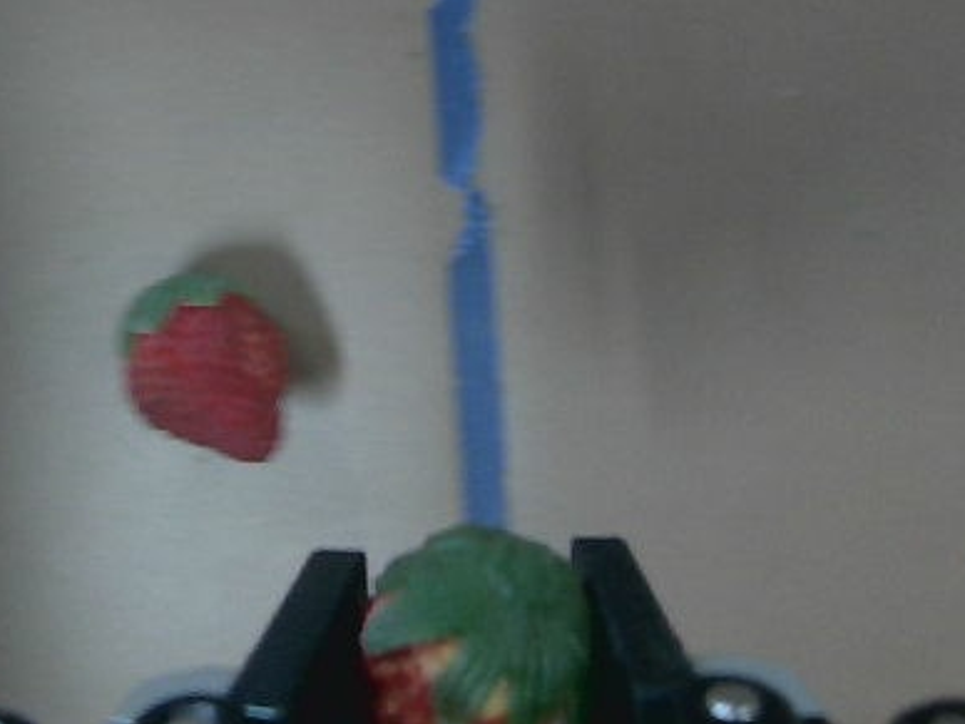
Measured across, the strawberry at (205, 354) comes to 3 cm.
